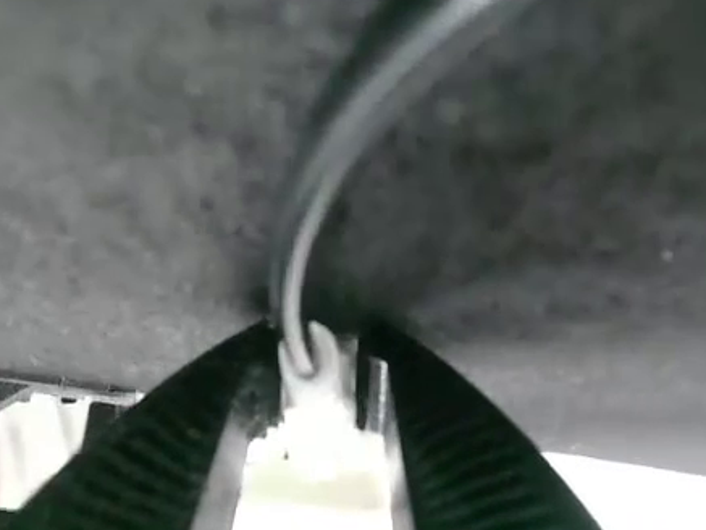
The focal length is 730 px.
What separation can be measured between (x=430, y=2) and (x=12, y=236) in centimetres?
6.7

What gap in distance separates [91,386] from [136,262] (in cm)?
14.5

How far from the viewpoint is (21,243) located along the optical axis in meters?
0.090

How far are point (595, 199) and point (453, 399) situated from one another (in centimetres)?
5.1

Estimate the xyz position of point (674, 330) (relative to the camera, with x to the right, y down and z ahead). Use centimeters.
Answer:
(4.4, 0.9, 10.2)

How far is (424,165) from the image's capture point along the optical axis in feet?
0.199

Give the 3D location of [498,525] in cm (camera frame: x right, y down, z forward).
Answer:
(1.7, 3.1, 8.8)

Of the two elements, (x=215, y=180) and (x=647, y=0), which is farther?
(x=215, y=180)

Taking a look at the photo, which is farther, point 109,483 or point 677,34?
point 109,483

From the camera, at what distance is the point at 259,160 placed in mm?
62

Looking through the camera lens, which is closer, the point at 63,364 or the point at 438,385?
the point at 438,385

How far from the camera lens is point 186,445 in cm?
9.8

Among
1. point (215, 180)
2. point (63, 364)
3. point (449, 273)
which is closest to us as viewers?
point (215, 180)

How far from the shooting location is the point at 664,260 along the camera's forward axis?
7.7cm

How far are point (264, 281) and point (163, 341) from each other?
5.6 centimetres

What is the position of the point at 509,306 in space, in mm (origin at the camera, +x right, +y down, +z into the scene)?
(21, 5, 98)

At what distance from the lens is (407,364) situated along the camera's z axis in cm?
11.4

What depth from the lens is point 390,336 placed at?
11.8 centimetres

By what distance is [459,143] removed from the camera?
0.185 ft

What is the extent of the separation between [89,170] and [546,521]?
0.213 ft

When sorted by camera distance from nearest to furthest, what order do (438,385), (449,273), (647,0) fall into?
1. (647,0)
2. (449,273)
3. (438,385)

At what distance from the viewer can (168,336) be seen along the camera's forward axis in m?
0.140

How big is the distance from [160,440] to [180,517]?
0.045ft
